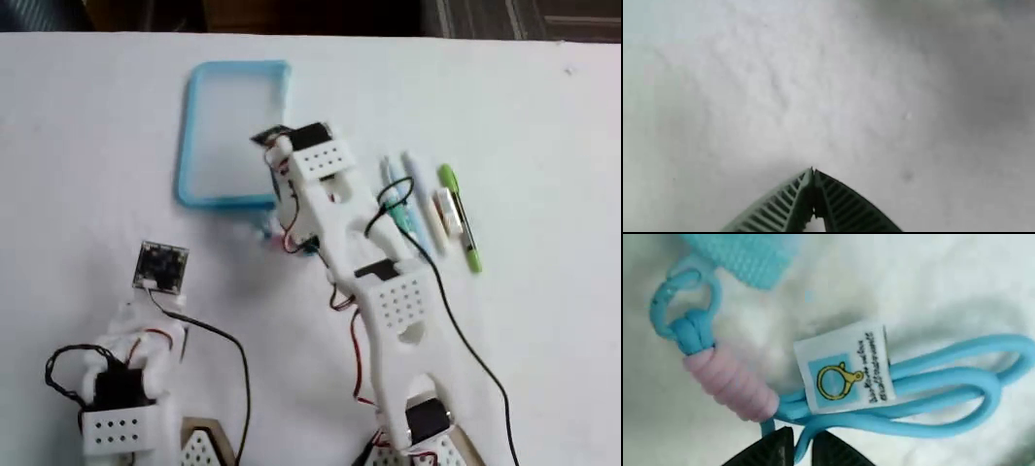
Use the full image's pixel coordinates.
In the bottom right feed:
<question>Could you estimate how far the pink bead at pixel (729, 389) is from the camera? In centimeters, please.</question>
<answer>The camera sees the pink bead at pixel (729, 389) at a depth of 13.8 cm.</answer>
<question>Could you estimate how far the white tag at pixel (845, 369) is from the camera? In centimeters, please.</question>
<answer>The camera sees the white tag at pixel (845, 369) at a depth of 14.0 cm.</answer>
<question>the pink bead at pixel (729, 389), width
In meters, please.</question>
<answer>From the image, the width of the pink bead at pixel (729, 389) is estimated at 0.020 m.</answer>
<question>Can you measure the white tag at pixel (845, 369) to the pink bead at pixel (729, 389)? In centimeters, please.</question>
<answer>The direct distance between the white tag at pixel (845, 369) and the pink bead at pixel (729, 389) works out to 5.0 cm.</answer>
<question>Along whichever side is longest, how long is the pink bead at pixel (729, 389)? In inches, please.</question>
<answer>From one end to the other, the pink bead at pixel (729, 389) is roughly 1.6 in.</answer>
